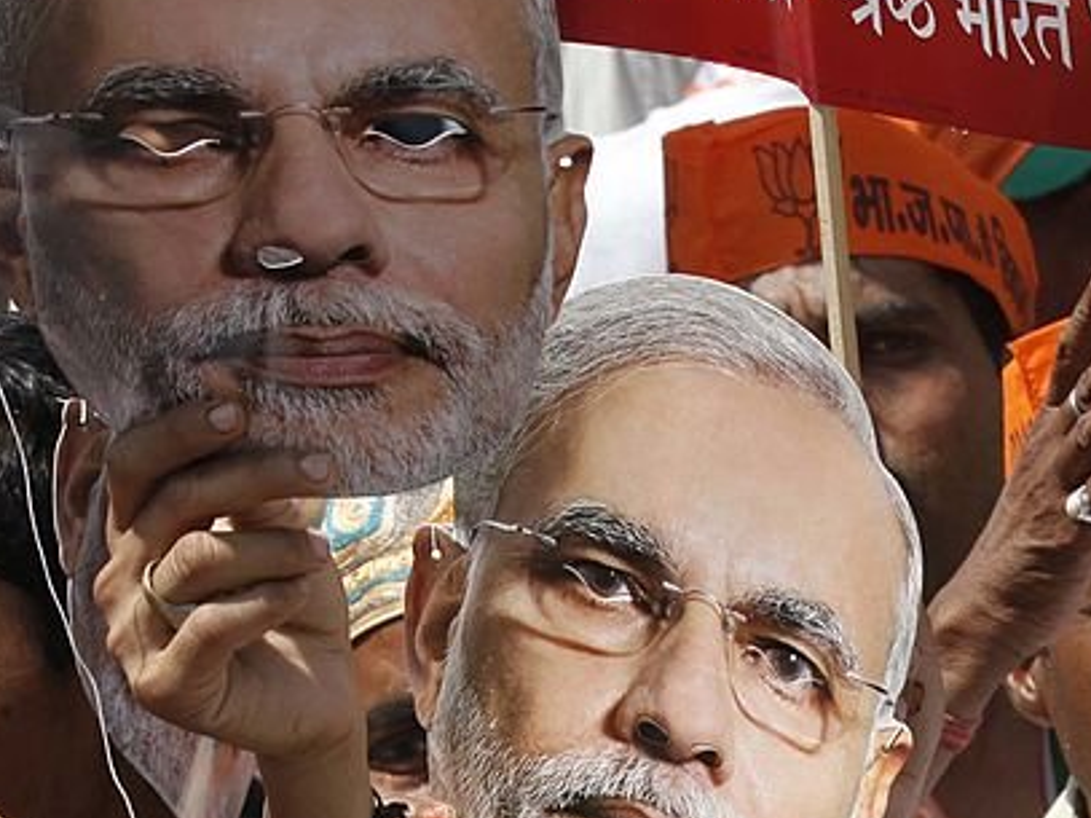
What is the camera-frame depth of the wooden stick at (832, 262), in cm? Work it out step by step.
Edges: (822, 106), (845, 370)
True size across the view ~ 18.7 cm
Size in the image = sqrt((845 - 822)**2 + (370 - 106)**2) = 265 px
Focal length ~ 4580 px
Depth = focal length * true size / size in the image = 4580 * 18.7 / 265 = 323.2 cm
